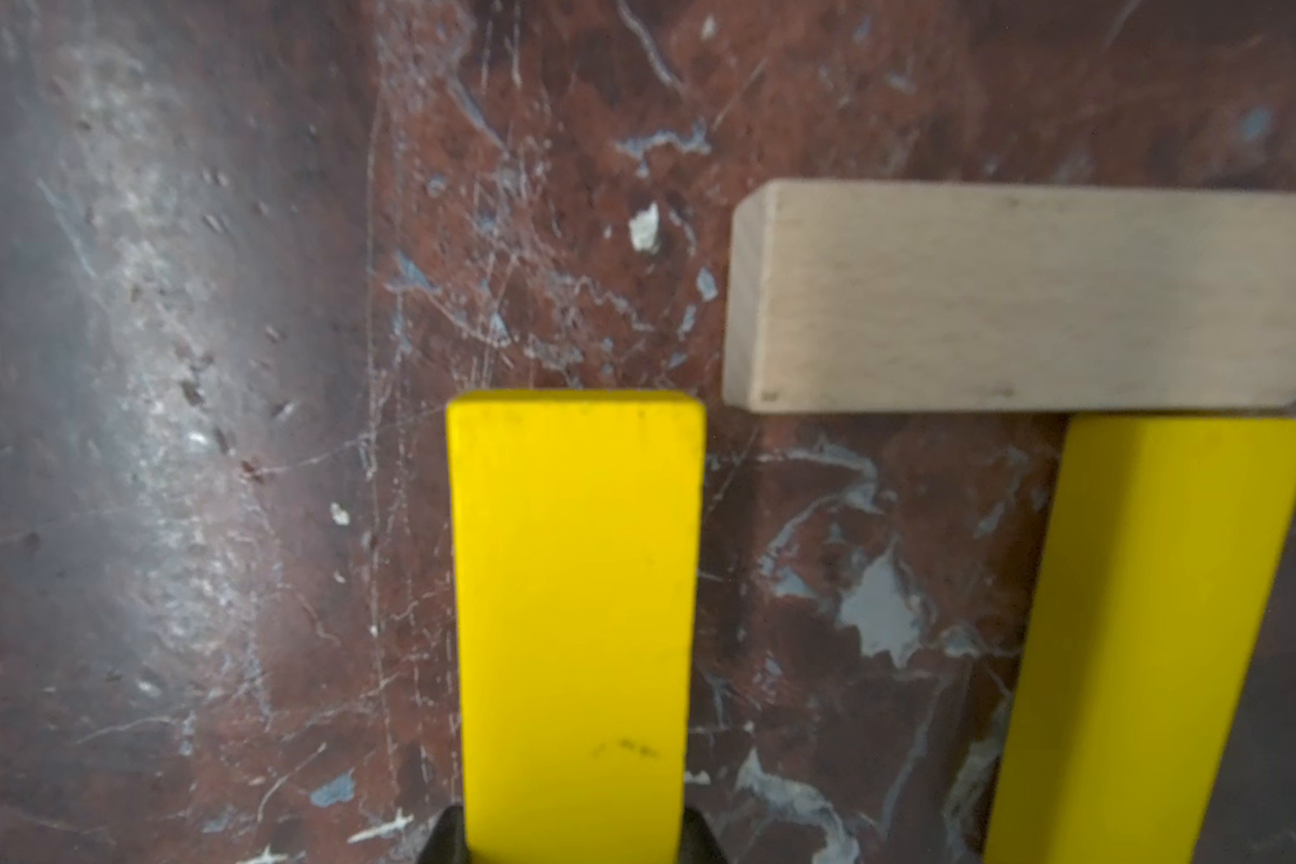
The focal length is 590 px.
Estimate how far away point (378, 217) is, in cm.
8.8
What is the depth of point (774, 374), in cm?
8.3
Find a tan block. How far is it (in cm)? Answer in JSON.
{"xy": [1033, 300], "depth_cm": 8.4}
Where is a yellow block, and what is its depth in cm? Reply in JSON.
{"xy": [574, 584], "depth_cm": 7.0}
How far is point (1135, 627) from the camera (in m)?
0.098
